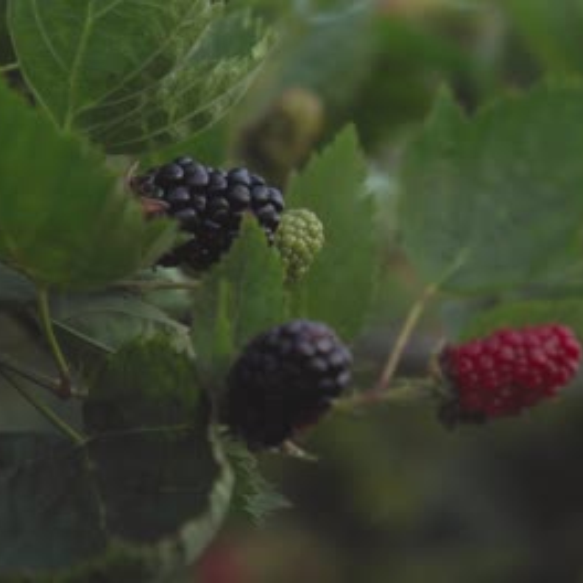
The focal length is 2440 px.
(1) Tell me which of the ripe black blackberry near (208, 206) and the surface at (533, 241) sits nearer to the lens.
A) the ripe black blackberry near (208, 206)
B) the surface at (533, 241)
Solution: A
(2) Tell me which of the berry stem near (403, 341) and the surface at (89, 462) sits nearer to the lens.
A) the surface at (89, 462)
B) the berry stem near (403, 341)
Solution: A
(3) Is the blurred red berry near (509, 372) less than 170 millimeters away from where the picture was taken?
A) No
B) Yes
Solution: A
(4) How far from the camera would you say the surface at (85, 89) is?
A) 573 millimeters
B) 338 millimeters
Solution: B
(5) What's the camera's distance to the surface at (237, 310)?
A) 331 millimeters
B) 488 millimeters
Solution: A
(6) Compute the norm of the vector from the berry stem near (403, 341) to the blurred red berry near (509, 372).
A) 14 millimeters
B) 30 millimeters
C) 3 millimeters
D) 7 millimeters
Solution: B
